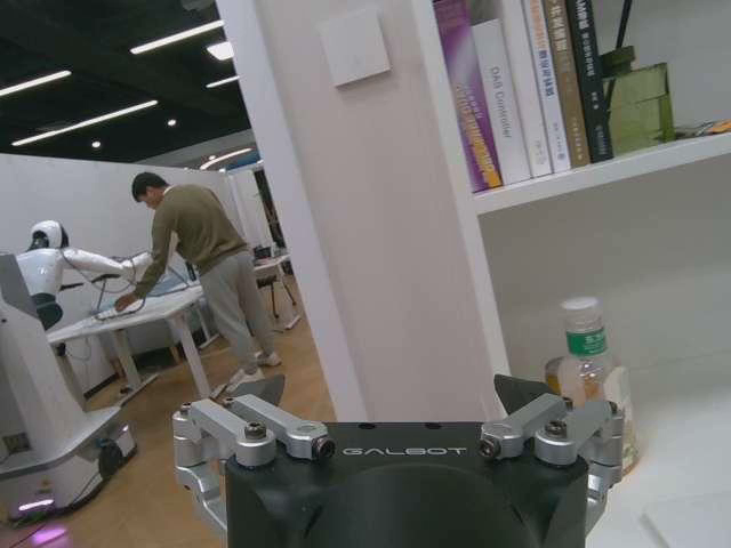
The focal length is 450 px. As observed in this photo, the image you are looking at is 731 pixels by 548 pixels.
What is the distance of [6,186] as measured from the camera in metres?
3.315

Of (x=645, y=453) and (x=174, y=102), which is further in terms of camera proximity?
(x=174, y=102)

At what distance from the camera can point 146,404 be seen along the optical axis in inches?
125.20

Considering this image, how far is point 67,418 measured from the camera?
7.147 feet

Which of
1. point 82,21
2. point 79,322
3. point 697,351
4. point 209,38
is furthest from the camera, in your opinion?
point 209,38

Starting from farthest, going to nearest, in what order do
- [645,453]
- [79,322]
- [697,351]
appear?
[79,322] → [697,351] → [645,453]

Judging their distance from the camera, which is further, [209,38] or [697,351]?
[209,38]

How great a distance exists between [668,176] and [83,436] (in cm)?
256.8

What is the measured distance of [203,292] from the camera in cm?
286.8

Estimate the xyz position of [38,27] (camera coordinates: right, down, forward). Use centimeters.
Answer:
(-311.0, -239.5, 422.5)

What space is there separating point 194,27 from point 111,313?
377.7cm

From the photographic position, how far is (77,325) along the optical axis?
9.758ft

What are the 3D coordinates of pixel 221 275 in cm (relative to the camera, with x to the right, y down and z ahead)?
(-92.4, -3.3, 283.6)

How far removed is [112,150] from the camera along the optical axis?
216.52 inches

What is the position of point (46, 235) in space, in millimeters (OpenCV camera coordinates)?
(-1742, -246, 2419)

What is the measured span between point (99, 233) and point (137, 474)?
2.628 meters

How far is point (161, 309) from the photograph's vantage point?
2760 mm

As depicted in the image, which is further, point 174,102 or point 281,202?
point 174,102

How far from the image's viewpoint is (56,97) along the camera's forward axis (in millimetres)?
4983

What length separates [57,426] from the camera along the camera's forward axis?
2110 millimetres

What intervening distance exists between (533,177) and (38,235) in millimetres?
2761

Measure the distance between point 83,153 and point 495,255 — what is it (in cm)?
610.0

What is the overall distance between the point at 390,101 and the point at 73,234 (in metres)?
4.020
